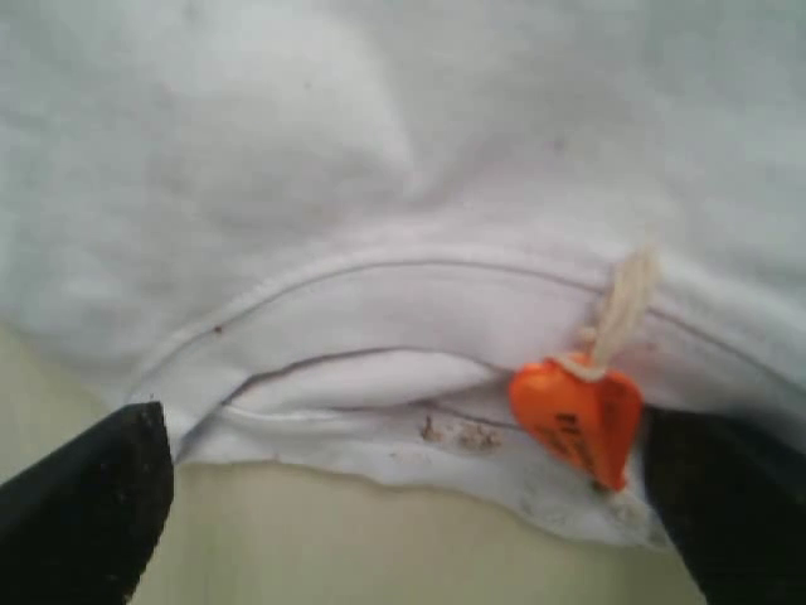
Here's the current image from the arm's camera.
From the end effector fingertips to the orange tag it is 3.5 centimetres.
